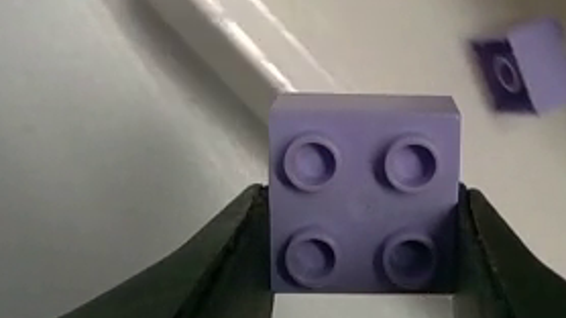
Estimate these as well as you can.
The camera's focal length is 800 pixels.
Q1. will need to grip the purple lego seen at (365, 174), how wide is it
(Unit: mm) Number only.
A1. 31

